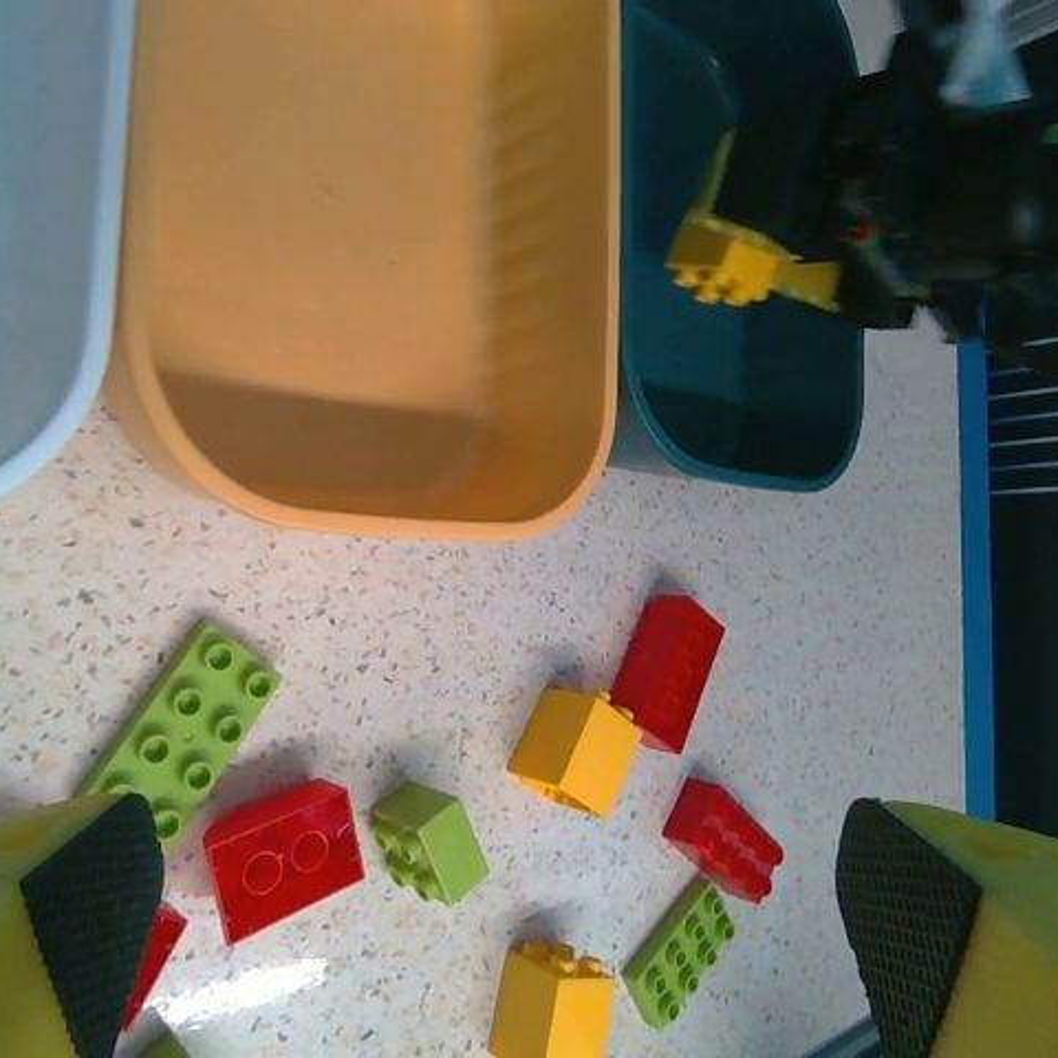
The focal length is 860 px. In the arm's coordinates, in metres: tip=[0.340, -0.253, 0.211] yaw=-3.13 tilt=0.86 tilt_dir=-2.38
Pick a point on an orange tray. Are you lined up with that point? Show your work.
Orange tray: at (369, 265)
Going straight down, the gripper lands at: (56, 684)
Offset right in the picture ≈ 0.098 m
Offset up in the picture ≈ 0.145 m
Picture right, in the arm's axes = (cos(yaw), sin(yaw)) = (cos(-3.13), sin(-3.13)) = (-1.000, -0.012)
Picture up, in the arm's axes = (-sin(yaw), cos(yaw)) = (0.012, -1.000)
Move = offset right · picture right + offset up · picture up = 0.098 · (-1.000, -0.012) + 0.145 · (0.012, -1.000) = (-0.096, -0.146) m
Target = tip + move = (0.340, -0.253) + (-0.096, -0.146) = (0.244, -0.399) m
Length of the move = √((-0.096)² + (-0.146)²) = 0.175 m
Lined up (within 0.02 m)? 0.175 ≥ 0.02, so no
